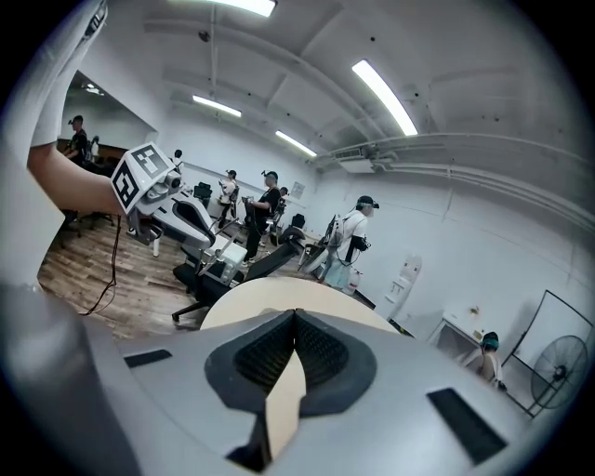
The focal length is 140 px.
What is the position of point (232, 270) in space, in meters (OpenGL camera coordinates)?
(-0.470, -0.209, -0.947)

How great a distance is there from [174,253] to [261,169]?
335.8 centimetres

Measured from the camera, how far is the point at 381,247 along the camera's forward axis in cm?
257.6

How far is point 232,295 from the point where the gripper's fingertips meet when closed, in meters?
0.52

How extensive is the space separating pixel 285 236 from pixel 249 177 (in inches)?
149.04

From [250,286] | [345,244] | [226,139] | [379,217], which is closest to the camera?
[250,286]

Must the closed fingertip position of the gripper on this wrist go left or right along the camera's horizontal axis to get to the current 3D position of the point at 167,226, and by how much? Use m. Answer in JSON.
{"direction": "left", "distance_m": 0.183}

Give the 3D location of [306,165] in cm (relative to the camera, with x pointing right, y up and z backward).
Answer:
(27.2, 255.3, -437.0)

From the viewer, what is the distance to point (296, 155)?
413.4 centimetres

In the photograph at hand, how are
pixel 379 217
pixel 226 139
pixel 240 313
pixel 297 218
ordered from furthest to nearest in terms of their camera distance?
pixel 297 218 → pixel 226 139 → pixel 379 217 → pixel 240 313

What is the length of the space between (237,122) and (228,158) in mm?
1064

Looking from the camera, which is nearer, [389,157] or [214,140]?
[389,157]

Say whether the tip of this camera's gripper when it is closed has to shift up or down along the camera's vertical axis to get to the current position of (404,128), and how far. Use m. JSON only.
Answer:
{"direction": "up", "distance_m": 1.486}

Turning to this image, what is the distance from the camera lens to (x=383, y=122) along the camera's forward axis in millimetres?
1897

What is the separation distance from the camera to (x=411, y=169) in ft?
6.26

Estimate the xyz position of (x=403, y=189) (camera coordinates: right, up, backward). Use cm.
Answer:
(213.9, 106.0, -238.5)

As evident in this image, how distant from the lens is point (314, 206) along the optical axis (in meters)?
4.76

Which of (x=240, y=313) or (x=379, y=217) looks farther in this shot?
(x=379, y=217)

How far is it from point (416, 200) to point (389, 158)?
95.0 centimetres

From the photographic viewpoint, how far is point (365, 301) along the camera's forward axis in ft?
8.52

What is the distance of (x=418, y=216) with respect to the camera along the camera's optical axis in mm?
2057

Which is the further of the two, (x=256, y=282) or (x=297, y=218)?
(x=297, y=218)

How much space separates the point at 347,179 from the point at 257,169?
2.65 m

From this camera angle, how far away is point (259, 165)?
150.99 inches

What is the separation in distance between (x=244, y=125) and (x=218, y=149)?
978 millimetres

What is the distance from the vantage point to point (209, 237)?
0.689 ft

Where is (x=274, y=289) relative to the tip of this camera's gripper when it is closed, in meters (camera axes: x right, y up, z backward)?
(-0.113, -0.196, -0.586)
